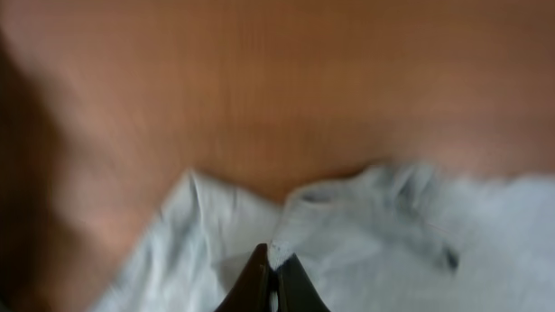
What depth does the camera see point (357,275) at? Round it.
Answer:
22 centimetres
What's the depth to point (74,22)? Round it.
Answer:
19 centimetres
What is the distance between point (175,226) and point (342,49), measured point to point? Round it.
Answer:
18 centimetres
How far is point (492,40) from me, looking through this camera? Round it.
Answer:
26 centimetres
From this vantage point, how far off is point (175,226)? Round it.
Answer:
19 centimetres
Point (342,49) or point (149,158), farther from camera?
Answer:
point (342,49)
